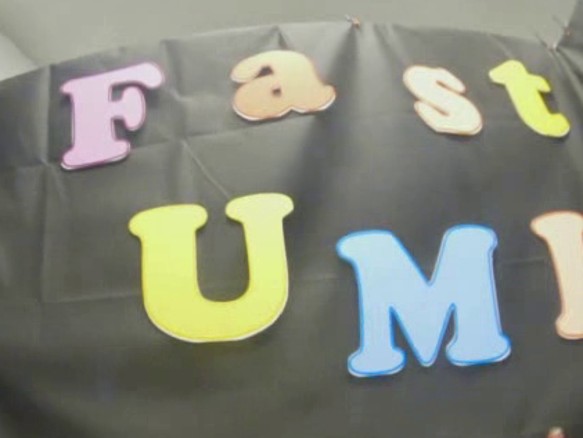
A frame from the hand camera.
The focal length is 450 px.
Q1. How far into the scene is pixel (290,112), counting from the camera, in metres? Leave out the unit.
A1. 1.135

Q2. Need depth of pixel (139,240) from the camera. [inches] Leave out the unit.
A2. 37.8

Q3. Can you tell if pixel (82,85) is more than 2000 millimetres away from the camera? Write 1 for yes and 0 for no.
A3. 0

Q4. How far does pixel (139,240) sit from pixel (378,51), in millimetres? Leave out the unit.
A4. 937

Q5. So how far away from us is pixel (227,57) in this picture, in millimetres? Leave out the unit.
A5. 1216

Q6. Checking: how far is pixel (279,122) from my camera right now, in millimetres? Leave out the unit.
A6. 1106

